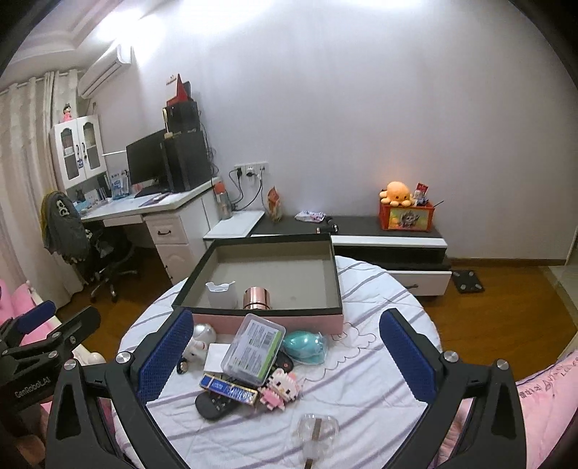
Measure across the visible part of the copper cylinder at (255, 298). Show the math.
Actual size ≈ 4.4 cm
Edges: (243, 298), (269, 298)
Size in pixels = 269 − 243 = 26 px
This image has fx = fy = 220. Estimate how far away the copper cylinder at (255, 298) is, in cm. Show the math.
Depth = focal length × actual size ÷ size in pixels = 220 × 4.4 ÷ 26 = 37.2 cm
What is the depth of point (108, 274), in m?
1.525
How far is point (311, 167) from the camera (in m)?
1.370
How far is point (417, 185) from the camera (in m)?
1.249
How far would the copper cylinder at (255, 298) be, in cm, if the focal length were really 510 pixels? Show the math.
Depth = focal length × actual size ÷ size in pixels = 510 × 4.4 ÷ 26 = 86.3 cm
